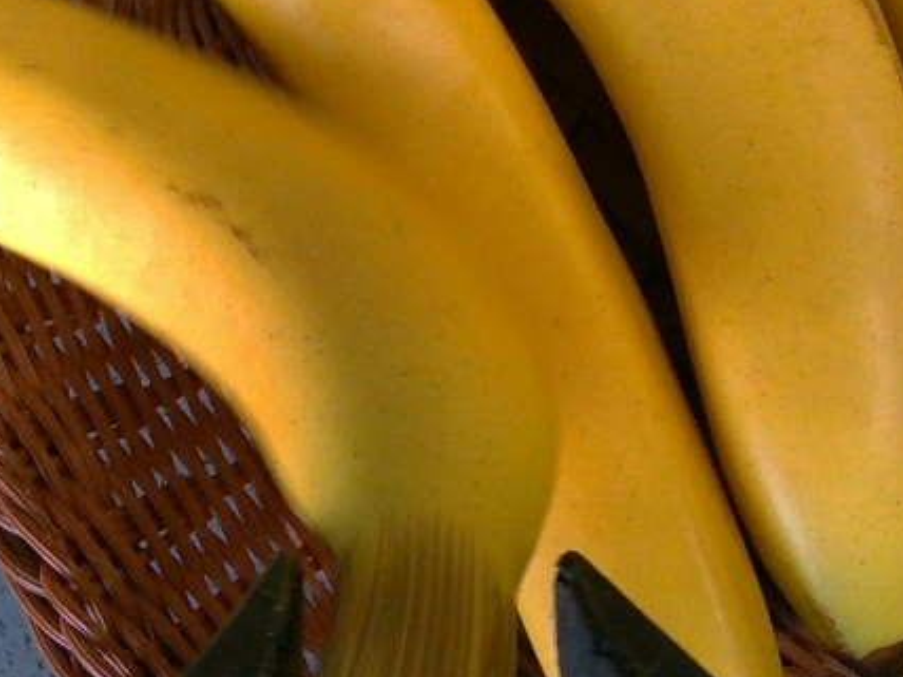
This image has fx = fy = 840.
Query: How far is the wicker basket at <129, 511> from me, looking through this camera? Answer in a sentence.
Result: The z-distance from the camera to the wicker basket is 16.1 cm.
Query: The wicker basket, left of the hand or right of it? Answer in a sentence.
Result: For alignment with the wicker basket, the direction of travel is left.
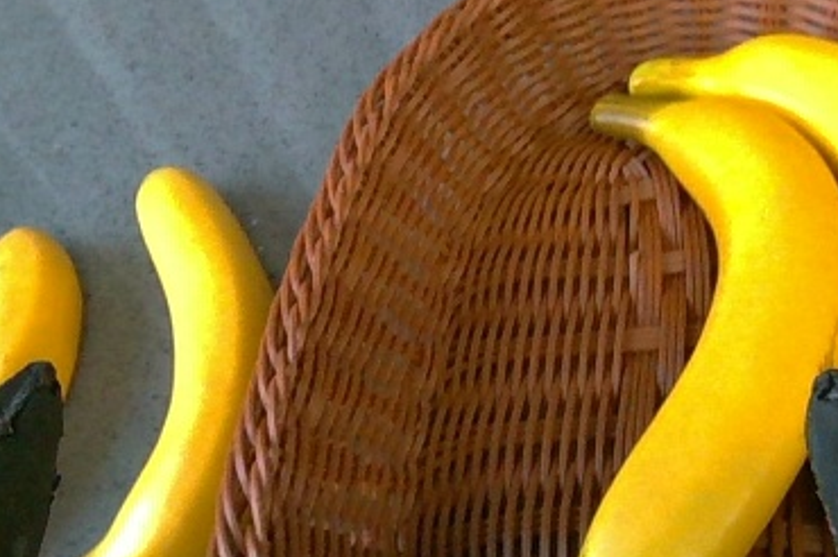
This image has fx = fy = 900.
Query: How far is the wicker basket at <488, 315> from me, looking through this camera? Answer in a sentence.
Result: The z-distance from the camera to the wicker basket at <488, 315> is 31.8 cm.
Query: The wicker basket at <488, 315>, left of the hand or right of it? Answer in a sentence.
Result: For alignment with the wicker basket at <488, 315>, the direction of travel is right.
